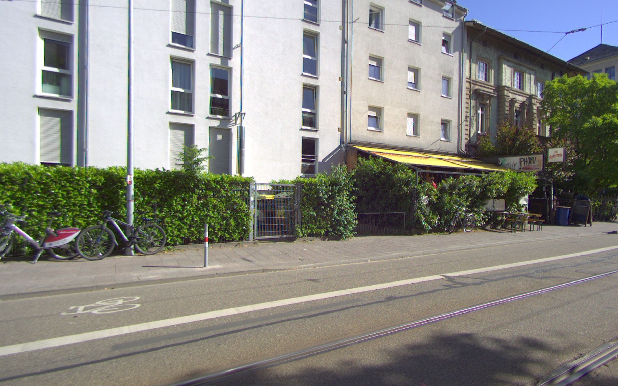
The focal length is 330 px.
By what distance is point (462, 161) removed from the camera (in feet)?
62.2

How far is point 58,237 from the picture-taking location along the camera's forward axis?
714 cm

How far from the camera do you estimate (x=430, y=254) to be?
9.02 meters

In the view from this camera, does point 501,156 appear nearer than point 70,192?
No

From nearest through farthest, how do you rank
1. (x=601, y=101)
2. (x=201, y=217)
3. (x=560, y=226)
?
1. (x=201, y=217)
2. (x=560, y=226)
3. (x=601, y=101)

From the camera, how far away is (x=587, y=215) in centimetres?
1835

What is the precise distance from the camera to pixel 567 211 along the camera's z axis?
18.7 m

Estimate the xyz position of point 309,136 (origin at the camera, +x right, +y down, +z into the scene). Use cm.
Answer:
(2, -287, 1756)

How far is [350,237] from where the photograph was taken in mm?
11533

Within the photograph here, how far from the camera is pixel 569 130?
75.7 ft

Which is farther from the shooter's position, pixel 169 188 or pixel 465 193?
pixel 465 193

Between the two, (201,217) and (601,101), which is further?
(601,101)

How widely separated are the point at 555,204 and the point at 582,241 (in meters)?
8.10

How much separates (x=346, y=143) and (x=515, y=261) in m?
11.1

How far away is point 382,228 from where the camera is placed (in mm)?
14280

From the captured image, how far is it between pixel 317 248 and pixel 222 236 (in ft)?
8.81

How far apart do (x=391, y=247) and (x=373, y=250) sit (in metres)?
1.00

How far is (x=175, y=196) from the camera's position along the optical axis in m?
8.73

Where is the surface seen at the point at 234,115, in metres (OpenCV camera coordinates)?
(-3.42, -3.42, 15.38)

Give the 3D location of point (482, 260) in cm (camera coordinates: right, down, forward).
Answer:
(414, 156, 784)

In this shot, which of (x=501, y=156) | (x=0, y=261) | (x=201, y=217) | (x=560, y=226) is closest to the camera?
(x=0, y=261)

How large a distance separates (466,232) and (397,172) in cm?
358

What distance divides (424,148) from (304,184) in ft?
42.2
